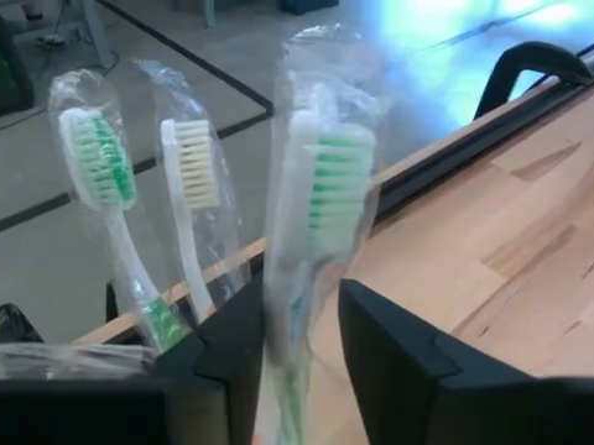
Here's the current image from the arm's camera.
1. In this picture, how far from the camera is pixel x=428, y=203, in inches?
Close to 13.7 inches.
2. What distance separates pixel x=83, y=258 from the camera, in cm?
147.3 centimetres from the camera.
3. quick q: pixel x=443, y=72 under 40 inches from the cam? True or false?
False
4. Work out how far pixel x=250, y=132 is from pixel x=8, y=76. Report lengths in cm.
Looks like 149.2 centimetres.
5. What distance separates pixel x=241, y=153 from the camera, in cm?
196.1 centimetres or so.
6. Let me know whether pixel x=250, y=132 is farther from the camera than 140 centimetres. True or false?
True
